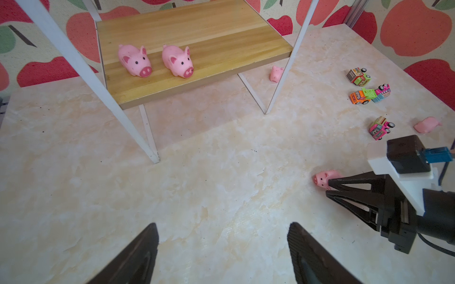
The soft pink pig located at (133, 58) is roughly 3.7 cm across.
The real-world distance between the white shelf leg located at (65, 46) and the soft pink pig located at (133, 58) is approximately 7.4 cm.
